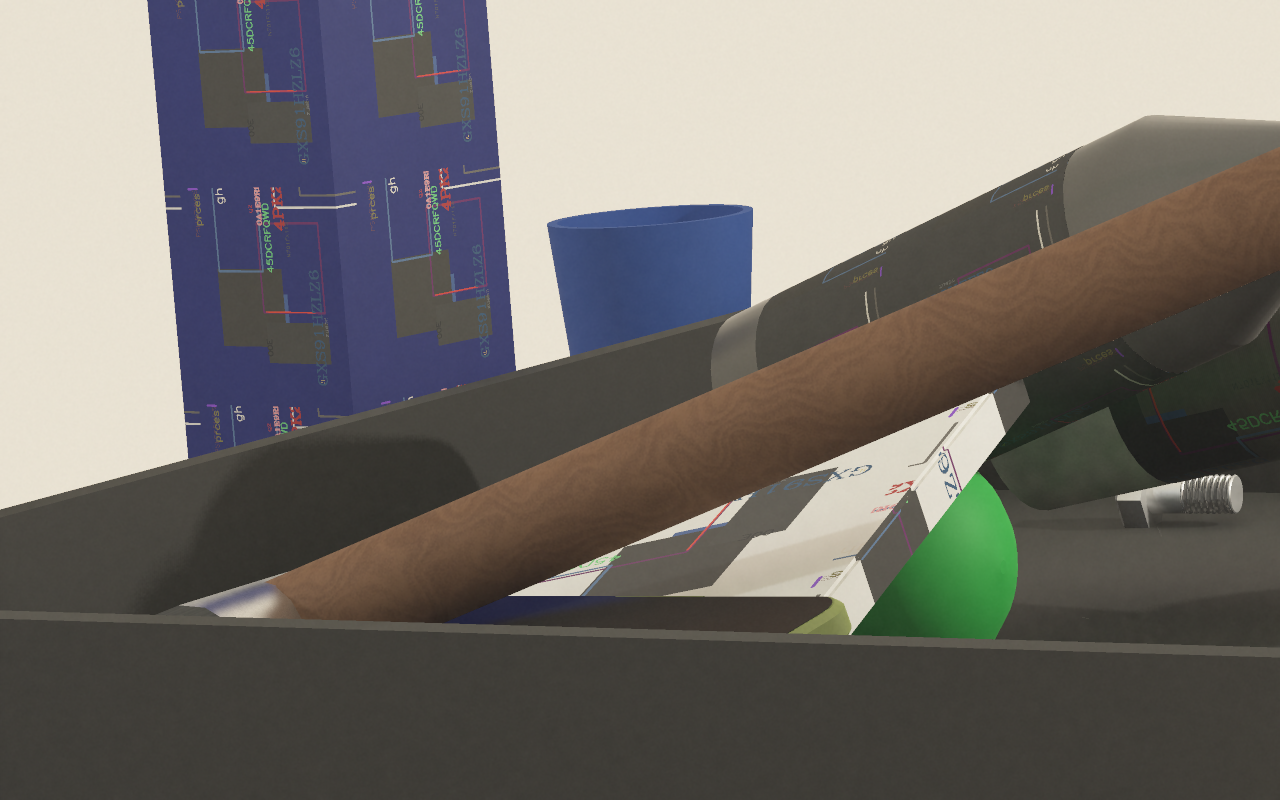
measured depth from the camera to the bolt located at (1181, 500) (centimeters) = 144.9
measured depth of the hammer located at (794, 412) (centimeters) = 106.1
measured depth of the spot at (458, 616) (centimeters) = 109.6
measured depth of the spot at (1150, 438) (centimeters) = 129.2
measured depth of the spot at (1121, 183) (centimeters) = 119.6
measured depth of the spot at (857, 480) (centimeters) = 113.7
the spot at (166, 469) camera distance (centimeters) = 121.7
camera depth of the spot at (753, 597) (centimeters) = 103.7
